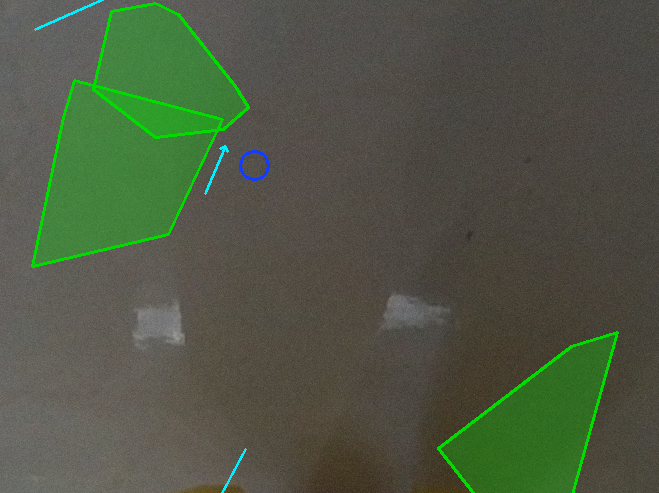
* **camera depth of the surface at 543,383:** 8.6 centimeters
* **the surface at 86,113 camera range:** 7.9 centimeters
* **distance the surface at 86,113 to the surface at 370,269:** 3.1 centimeters
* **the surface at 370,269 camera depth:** 8.3 centimeters
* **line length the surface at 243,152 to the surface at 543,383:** 3.9 centimeters
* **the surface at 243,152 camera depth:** 7.8 centimeters
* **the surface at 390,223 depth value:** 8.0 centimeters
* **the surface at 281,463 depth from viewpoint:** 9.8 centimeters
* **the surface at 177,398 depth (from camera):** 9.6 centimeters
